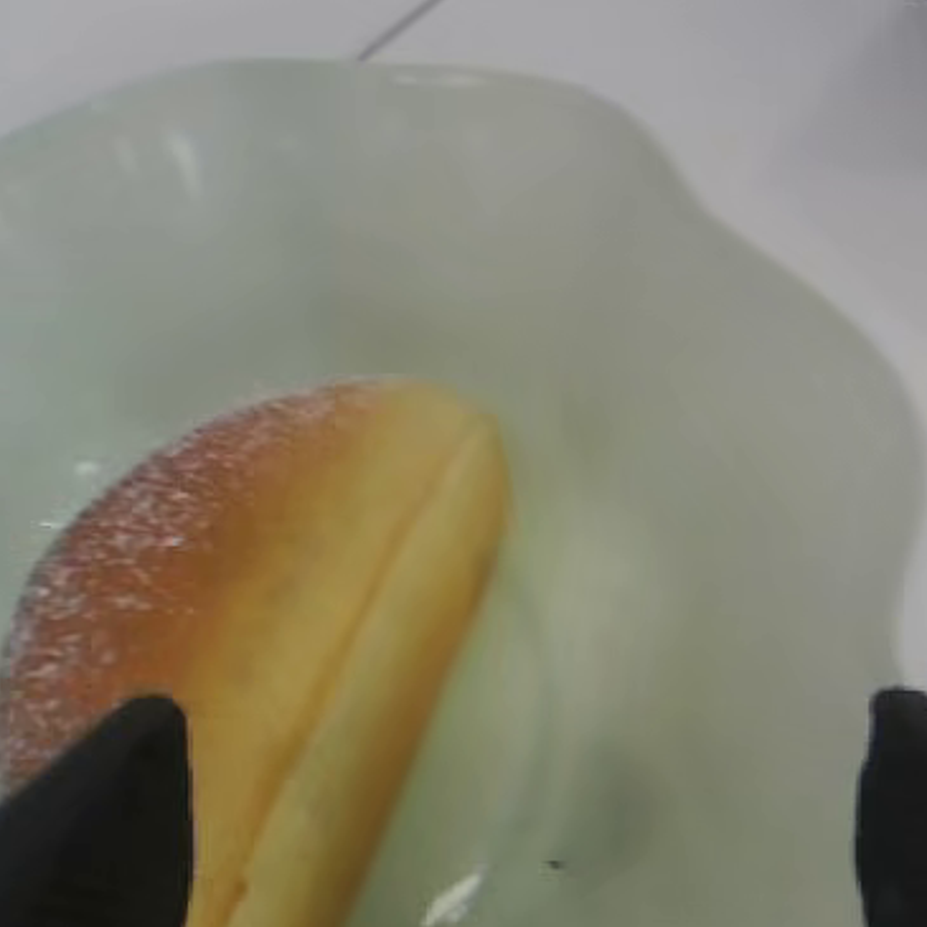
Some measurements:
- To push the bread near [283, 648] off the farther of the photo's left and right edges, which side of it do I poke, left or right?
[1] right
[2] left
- 2
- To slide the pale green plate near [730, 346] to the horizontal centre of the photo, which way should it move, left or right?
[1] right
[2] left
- 2
